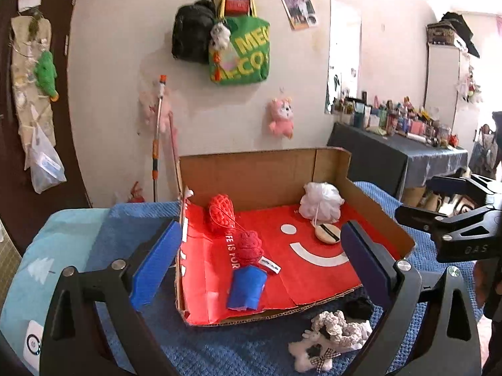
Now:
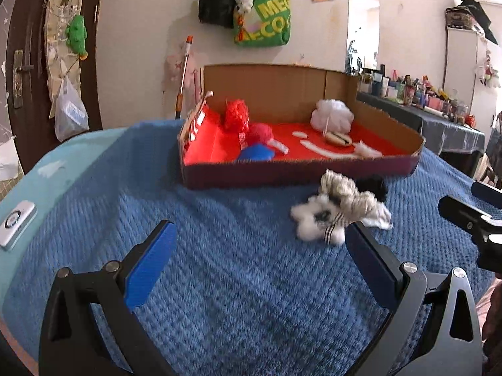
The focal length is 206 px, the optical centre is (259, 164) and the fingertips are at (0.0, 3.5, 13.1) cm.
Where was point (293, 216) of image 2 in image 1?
[291, 353]
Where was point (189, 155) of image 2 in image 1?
[187, 307]
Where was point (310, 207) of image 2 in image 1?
[304, 344]
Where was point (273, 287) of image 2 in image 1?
out of view
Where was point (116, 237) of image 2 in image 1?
out of view
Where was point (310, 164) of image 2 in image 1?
[305, 310]
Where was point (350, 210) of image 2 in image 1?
[338, 345]
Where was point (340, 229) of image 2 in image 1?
[329, 361]
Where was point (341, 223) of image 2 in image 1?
[330, 356]
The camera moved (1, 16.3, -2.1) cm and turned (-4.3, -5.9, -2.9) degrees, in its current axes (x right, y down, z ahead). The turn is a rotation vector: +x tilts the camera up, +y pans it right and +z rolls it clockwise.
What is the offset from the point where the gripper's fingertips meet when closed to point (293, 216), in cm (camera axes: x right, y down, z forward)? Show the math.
Match in image 1: (291, 353)
Lens distortion: too large to triangulate
Depth by eye ≈ 19.7 cm
Right of the camera ≈ 3.4 cm
Down from the camera ≈ 5.1 cm
From the fingertips = (right, down, depth) − fingertips = (3.4, 5.1, 19.7) − (0.0, 3.5, 13.1) = (3.4, 1.6, 6.6) cm
Between the fingers? no
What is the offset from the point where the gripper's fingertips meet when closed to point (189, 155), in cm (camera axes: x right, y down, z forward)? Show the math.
Match in image 1: (187, 307)
Lens distortion: too large to triangulate
Depth by eye ≈ 23.3 cm
Right of the camera ≈ -8.3 cm
Down from the camera ≈ -1.1 cm
From the fingertips = (right, down, depth) − fingertips = (-8.3, -1.1, 23.3) − (0.0, 3.5, 13.1) = (-8.3, -4.6, 10.2) cm
Between the fingers? no
